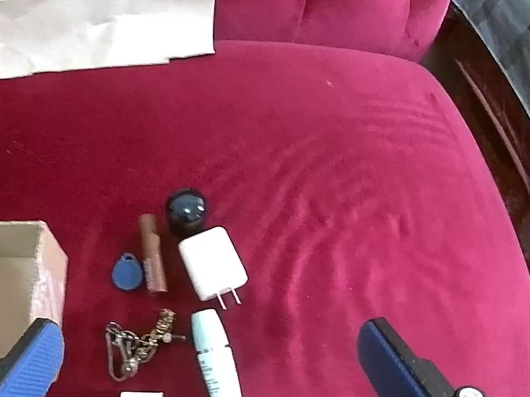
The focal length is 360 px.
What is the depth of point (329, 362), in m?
0.292
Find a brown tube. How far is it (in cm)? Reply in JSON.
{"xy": [152, 255], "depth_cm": 31.0}
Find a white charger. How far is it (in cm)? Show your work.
Pixel: (213, 270)
Edges: (200, 233), (225, 293)
Span in pixels = sqrt((225 - 200)^2 + (293 - 233)^2) = 65 px
Physical span: about 5.6 cm
Distance from the camera = focal length * physical span / span in pixels = 360 * 5.6 / 65 = 31.0 cm
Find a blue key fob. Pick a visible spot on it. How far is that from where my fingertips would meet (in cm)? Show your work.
Where the fingertips would meet: pixel (216, 315), depth: about 12.9 cm
Blue key fob: pixel (125, 274), depth: about 31.2 cm
Forward = object depth - fingertip depth = 31.2 - 12.9 = 18.3 cm
Right of the fingertips: about -8.0 cm
Down from the fingertips: about 1.5 cm
Total distance = sqrt(forward^2 + right^2 + down^2) = sqrt(18.3^2 + (-8.0)^2 + 1.5^2) = 20.0 cm
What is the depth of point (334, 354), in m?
0.295
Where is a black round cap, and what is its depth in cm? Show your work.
Pixel: (185, 209)
Edges: (179, 191), (194, 233)
Span in pixels = sqrt((194 - 179)^2 + (233 - 191)^2) = 45 px
Physical span: about 3.9 cm
Distance from the camera = focal length * physical span / span in pixels = 360 * 3.9 / 45 = 31.2 cm
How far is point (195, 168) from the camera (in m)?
0.370
